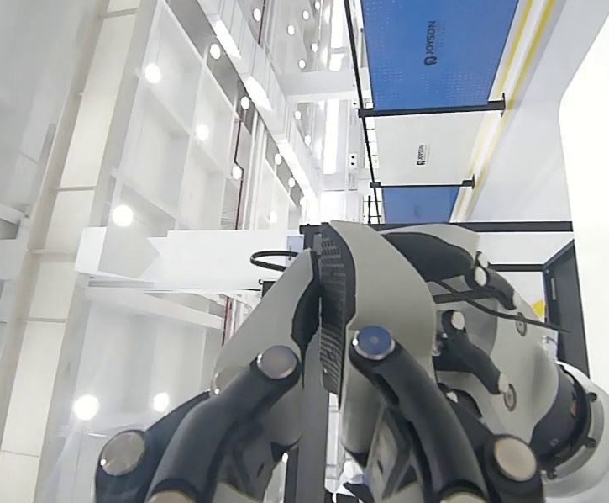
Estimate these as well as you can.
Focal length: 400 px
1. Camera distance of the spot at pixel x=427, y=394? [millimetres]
Maybe 73 millimetres.
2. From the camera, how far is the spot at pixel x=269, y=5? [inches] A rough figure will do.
About 190 inches.
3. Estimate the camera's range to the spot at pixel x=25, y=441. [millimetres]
It's 2543 millimetres away.
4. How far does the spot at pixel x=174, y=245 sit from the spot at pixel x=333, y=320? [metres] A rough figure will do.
About 2.88 metres, straight-line.
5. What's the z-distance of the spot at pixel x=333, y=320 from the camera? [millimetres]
Around 109 millimetres.
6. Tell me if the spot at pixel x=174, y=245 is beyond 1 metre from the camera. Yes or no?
yes
